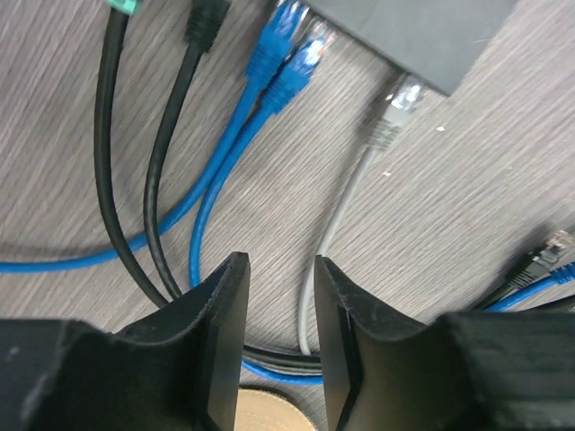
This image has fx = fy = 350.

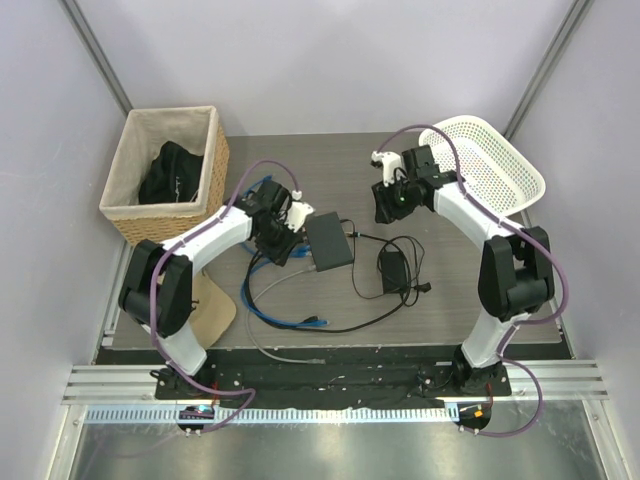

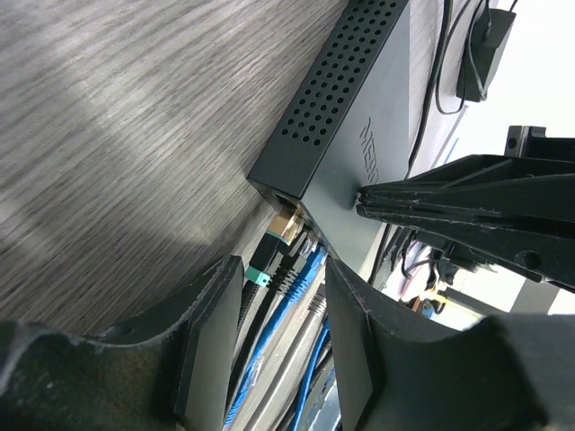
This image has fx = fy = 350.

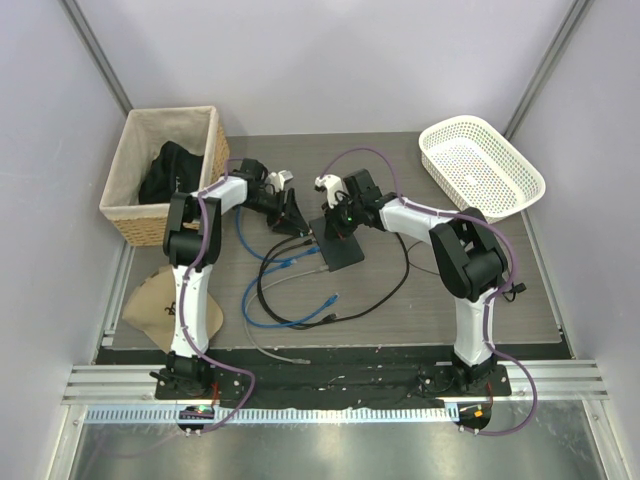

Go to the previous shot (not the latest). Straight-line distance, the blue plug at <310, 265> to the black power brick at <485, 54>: 40 cm.
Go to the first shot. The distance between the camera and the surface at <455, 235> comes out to 21 cm.
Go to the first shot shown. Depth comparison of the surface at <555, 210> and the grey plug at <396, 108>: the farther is the surface at <555, 210>.
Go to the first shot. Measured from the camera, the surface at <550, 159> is 19 cm away.
